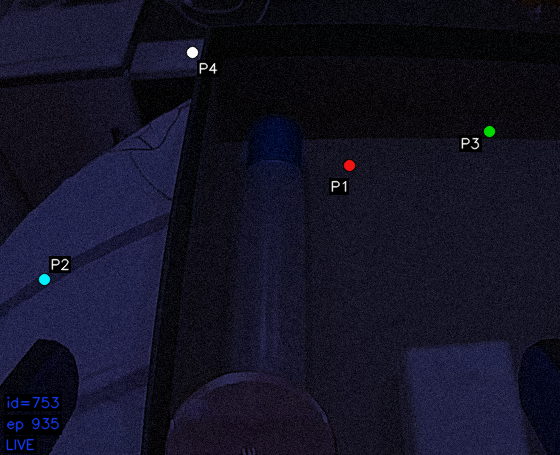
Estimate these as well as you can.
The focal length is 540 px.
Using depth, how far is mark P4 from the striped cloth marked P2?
~673 mm

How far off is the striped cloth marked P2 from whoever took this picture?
Around 222 mm.

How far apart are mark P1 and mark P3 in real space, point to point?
Somewhere around 78 mm.

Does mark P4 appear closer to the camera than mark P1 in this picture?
no

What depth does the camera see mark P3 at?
Somewhere near 261 mm.

